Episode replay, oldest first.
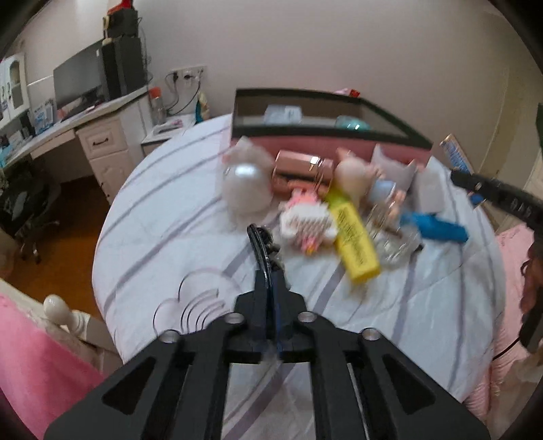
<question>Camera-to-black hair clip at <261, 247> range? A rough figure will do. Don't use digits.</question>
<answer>Thirteen centimetres.</answer>
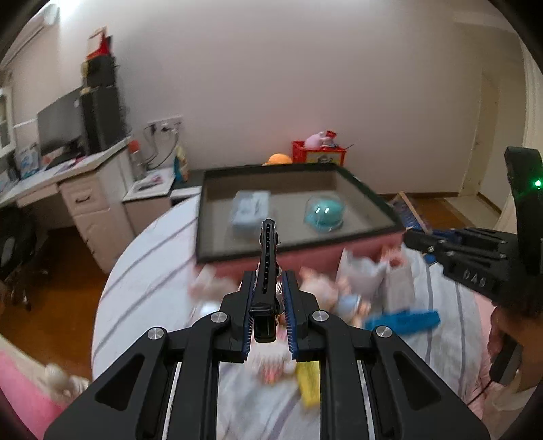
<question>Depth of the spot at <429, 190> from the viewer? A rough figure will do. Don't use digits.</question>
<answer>One hundred ninety-eight centimetres.</answer>
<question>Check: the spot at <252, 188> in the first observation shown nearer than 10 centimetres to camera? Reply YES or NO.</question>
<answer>NO.</answer>
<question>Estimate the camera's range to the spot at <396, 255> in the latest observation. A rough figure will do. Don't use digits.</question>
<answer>Twenty-three centimetres.</answer>
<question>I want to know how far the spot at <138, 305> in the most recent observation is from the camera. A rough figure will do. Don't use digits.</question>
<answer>Twenty centimetres.</answer>
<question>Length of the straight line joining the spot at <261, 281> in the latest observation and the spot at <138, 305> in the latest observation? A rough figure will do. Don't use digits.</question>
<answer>Nineteen centimetres.</answer>
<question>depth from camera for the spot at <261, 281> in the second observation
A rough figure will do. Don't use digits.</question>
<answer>Ten centimetres.</answer>
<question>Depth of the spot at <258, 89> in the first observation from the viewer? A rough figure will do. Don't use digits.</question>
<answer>Thirty-five centimetres.</answer>
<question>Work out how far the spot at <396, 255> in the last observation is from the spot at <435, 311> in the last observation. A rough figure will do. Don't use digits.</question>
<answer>Nine centimetres.</answer>
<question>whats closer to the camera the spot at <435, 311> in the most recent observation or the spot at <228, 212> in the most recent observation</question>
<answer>The spot at <435, 311> in the most recent observation.</answer>
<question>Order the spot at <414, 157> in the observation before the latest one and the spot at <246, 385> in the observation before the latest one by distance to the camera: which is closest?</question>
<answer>The spot at <246, 385> in the observation before the latest one.</answer>
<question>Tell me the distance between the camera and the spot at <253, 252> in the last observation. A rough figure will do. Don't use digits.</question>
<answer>Twenty-one centimetres.</answer>
